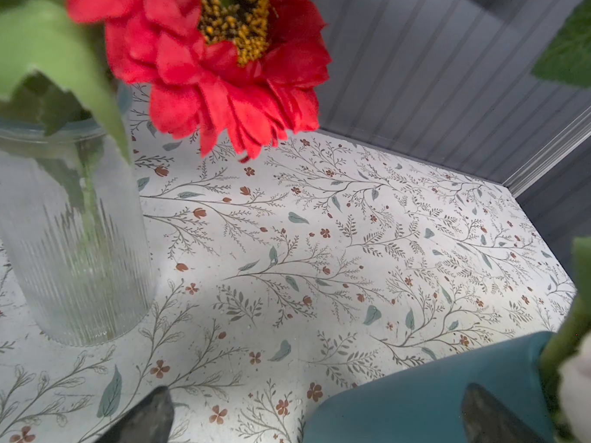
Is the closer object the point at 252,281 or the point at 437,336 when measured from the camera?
the point at 252,281

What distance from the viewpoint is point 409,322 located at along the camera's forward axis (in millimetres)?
378

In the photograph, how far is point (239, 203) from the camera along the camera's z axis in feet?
1.313

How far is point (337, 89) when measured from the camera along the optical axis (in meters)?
0.569

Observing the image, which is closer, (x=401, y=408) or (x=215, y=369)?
(x=401, y=408)

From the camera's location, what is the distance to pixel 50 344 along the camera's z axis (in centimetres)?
24.4

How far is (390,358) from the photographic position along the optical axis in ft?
1.103

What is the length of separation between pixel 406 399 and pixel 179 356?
20.1 centimetres

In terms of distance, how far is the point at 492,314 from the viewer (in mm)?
445

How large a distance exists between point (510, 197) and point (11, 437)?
950 mm

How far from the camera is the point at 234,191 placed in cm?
41.0

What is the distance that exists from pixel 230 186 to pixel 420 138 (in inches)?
18.85

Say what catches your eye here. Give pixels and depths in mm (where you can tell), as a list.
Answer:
- teal vase [395,434]: 154 mm
- ribbed glass vase [71,244]
- red daisy [223,55]: 88 mm

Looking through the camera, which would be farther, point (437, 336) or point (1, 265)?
point (437, 336)

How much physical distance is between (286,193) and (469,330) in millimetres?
331

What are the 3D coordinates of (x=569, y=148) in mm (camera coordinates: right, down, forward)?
(689, -172, 689)

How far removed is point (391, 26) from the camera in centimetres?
49.6

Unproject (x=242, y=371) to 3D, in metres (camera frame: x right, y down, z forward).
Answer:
(-0.050, 0.134, 0.276)
